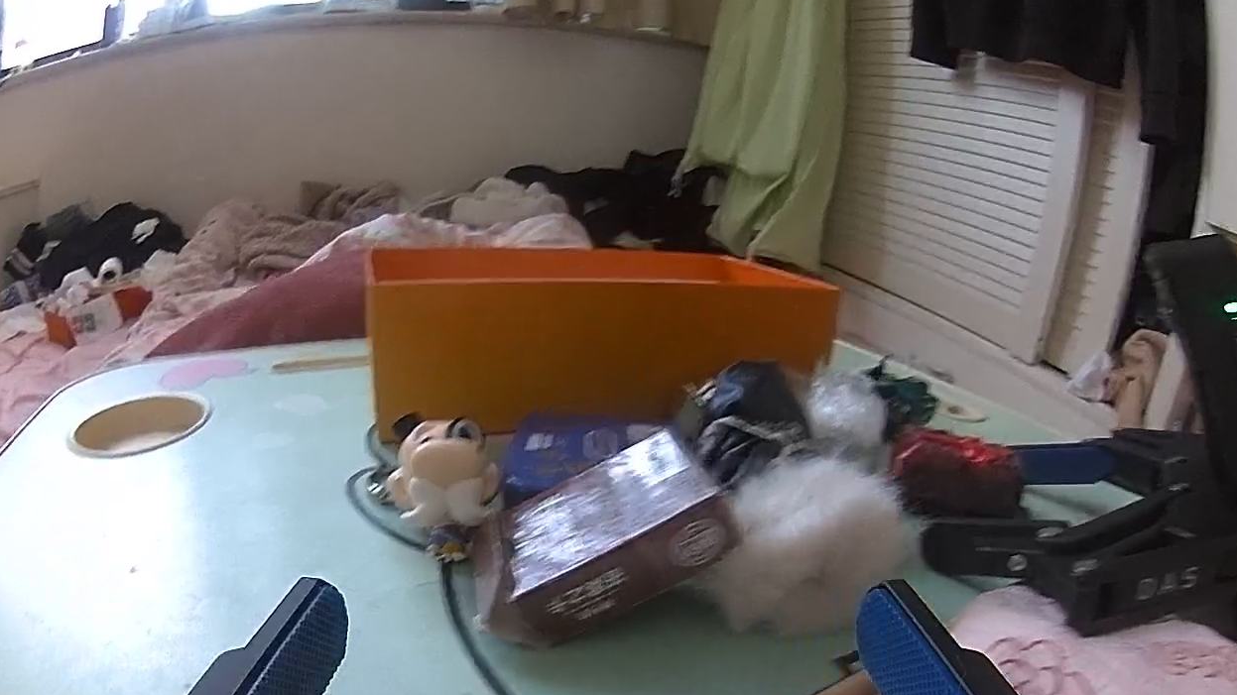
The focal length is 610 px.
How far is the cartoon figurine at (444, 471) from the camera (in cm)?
18.7
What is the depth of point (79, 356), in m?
0.742
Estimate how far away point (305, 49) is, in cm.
112.7
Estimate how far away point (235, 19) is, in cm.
102.6
